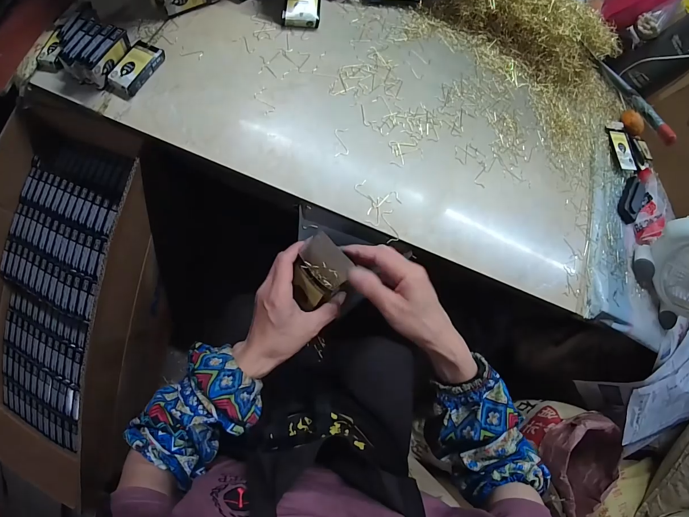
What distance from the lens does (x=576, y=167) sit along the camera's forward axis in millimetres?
498

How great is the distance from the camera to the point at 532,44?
467 millimetres

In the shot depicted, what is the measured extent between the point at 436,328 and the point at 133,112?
1.480ft

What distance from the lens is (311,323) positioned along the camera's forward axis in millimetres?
364

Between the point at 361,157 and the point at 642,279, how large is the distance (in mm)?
597

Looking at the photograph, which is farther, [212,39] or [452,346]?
[212,39]

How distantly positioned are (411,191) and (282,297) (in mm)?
205

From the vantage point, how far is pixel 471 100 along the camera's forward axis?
1.538 feet

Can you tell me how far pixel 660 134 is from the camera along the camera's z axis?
1.086 feet

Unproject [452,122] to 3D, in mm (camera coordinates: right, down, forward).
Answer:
(153, -193, 456)

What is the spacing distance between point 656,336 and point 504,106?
56.3cm

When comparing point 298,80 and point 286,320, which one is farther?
point 298,80

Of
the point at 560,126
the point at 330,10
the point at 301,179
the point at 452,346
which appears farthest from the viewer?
the point at 560,126

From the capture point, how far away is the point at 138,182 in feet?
1.39

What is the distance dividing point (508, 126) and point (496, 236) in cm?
18.5

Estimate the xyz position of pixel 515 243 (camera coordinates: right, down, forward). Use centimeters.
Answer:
(23.8, -1.9, 44.7)

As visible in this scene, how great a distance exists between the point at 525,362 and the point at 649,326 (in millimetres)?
537

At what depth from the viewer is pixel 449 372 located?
34.0 cm

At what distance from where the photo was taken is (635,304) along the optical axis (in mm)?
487

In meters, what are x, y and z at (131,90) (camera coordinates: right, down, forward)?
(-0.291, -0.213, 0.363)

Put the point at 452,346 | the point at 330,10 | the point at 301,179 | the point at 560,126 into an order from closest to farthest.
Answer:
the point at 452,346, the point at 301,179, the point at 330,10, the point at 560,126

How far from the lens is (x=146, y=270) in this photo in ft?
1.79
